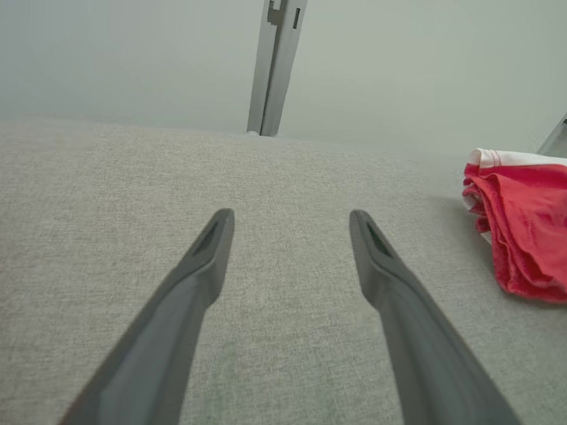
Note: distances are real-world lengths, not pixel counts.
The spot at pixel (16,365) is how far from the spot at pixel (217,26)?
Answer: approx. 56.7 cm
Checking: how far is the spot at pixel (217,26) from my camera right now?
Answer: approx. 51.2 cm
Please compare the spot at pixel (18,166) and the spot at pixel (16,365) and say which is nearer to the camera.
Answer: the spot at pixel (16,365)
Of the spot at pixel (389,331) and the spot at pixel (318,270), which lies nearer to the camera?
Answer: the spot at pixel (389,331)
In this image, is the spot at pixel (367,207) over 20 cm away from the camera? Yes or no?
Answer: yes
Guess how far the spot at pixel (199,183) is from the lens.
Answer: approx. 24.7 cm
The spot at pixel (199,183) is how far from the spot at pixel (367,207)?
Answer: approx. 15.5 cm
How much distance lies between the spot at pixel (18,166) and the spot at pixel (318,270), point to point?
Answer: approx. 24.8 cm
